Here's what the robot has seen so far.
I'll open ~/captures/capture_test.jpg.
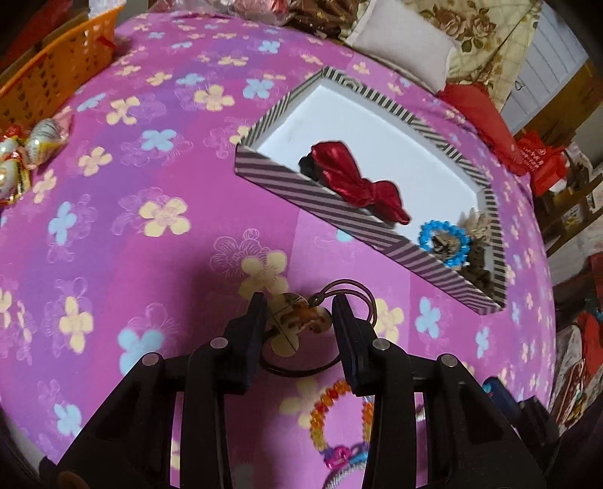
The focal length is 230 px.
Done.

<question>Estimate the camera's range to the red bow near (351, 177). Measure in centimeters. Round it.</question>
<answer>18 centimetres</answer>
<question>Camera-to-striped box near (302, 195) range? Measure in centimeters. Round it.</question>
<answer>18 centimetres</answer>
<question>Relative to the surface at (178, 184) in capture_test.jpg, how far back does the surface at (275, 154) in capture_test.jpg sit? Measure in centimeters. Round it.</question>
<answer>4 centimetres</answer>
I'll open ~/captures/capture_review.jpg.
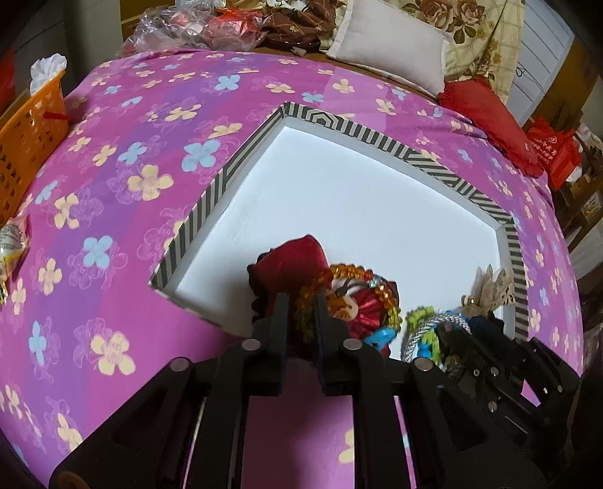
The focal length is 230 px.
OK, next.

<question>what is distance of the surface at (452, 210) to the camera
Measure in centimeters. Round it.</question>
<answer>24 centimetres</answer>
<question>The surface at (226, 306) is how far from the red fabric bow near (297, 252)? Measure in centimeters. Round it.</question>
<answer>6 centimetres</answer>
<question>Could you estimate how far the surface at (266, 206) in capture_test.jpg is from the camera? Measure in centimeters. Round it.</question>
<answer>19 centimetres</answer>
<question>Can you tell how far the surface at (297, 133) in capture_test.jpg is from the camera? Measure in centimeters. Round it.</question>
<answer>23 centimetres</answer>
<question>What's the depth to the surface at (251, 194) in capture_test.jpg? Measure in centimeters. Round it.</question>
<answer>19 centimetres</answer>
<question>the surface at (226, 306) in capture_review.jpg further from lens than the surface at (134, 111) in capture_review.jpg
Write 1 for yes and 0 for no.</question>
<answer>0</answer>
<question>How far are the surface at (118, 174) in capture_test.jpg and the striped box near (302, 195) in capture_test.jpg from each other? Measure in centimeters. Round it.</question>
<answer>17 centimetres</answer>
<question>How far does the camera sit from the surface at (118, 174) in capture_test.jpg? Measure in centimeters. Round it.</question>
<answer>16 centimetres</answer>
